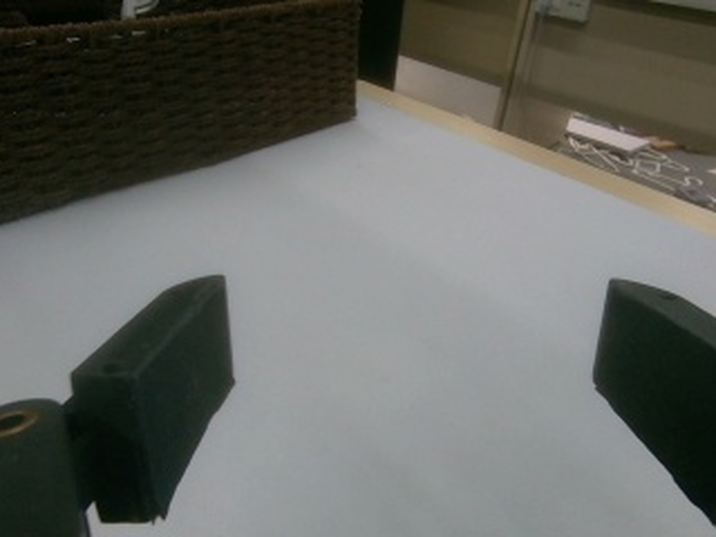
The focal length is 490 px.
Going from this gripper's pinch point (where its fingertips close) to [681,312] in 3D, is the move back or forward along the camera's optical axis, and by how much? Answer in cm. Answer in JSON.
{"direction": "back", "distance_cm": 3.1}

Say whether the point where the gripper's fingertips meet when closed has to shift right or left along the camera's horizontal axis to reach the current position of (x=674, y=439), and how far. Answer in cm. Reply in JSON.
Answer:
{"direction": "right", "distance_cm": 4.1}

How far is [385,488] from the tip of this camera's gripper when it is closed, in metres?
0.125

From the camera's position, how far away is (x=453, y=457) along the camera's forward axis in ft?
0.714

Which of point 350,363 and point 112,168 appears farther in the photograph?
point 112,168

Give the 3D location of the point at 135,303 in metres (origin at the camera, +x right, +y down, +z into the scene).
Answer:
(-0.132, 0.021, 0.289)

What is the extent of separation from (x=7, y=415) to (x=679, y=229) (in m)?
0.447

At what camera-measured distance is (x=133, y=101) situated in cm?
36.7

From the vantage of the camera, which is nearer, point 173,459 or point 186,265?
point 173,459

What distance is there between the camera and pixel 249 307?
0.291 meters

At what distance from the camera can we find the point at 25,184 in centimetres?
34.4

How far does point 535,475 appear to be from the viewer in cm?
21.1

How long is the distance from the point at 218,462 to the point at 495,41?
71.95 inches

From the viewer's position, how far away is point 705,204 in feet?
5.708

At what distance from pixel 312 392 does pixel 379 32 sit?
3.558ft

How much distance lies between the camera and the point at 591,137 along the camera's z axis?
223.5 cm

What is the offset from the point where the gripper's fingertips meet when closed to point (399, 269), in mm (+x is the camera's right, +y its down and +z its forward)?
(17, -8, 214)

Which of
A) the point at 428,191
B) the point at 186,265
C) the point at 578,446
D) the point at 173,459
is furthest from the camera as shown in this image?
the point at 428,191

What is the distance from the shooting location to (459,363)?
262mm

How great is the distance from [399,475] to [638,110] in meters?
1.627

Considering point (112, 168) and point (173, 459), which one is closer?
point (173, 459)

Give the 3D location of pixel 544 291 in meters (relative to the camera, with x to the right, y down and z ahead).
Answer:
(0.122, 0.015, 0.314)

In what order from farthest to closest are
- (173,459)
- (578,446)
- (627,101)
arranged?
(627,101) > (578,446) > (173,459)

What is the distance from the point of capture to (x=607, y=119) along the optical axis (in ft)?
5.107

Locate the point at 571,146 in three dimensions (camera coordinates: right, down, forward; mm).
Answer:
(961, -547, 2157)

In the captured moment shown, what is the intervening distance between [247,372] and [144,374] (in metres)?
0.190

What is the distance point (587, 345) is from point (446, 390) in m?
0.093
